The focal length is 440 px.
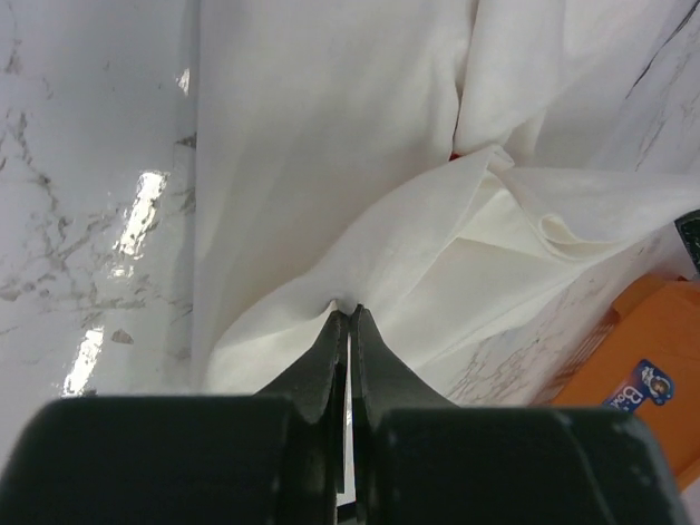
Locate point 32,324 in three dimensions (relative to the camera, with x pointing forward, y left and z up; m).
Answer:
(0.163, 0.119, -0.023)

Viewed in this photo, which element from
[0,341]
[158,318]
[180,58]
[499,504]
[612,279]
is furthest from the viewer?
[612,279]

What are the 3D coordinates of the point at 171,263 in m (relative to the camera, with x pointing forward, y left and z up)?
(0.178, 0.073, 0.000)

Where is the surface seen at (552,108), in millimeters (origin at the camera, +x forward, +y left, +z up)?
(240, -113, 86)

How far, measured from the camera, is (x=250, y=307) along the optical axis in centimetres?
20.5

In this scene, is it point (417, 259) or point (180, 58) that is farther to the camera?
point (417, 259)

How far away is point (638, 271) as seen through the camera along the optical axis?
1.629ft

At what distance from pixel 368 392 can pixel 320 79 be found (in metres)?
0.13

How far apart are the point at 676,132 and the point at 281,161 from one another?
0.34 meters

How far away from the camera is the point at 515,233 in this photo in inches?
8.48

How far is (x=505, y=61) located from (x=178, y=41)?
0.14 m

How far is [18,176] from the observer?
0.436 feet

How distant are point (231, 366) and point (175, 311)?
0.04m

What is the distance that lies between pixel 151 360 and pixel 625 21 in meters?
0.29

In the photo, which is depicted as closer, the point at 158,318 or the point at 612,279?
the point at 158,318

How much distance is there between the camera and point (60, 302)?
6.43 inches

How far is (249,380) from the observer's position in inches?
8.58

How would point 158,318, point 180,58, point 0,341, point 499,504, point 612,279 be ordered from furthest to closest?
point 612,279 → point 158,318 → point 0,341 → point 180,58 → point 499,504

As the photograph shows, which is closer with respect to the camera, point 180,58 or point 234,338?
point 180,58

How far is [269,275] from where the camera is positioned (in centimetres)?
20.2

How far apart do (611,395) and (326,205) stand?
470mm

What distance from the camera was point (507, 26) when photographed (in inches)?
7.13

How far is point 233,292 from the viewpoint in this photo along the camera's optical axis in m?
0.20
